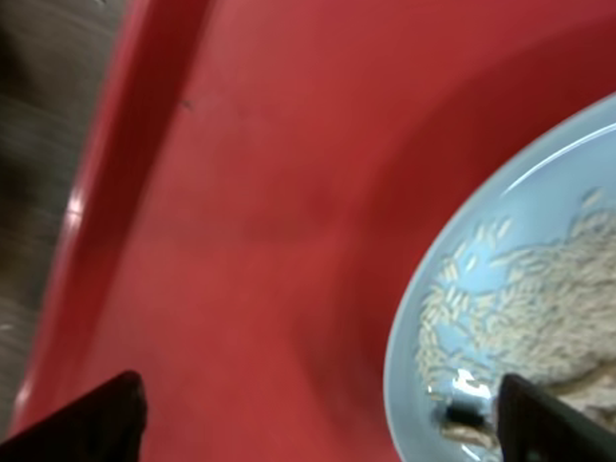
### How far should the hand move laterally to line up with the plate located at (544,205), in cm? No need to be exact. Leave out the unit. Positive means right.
7

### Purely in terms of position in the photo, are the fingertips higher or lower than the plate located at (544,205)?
lower

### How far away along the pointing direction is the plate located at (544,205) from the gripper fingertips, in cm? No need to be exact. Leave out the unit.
6

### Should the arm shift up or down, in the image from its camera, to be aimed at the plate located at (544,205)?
up

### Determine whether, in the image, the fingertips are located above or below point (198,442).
above

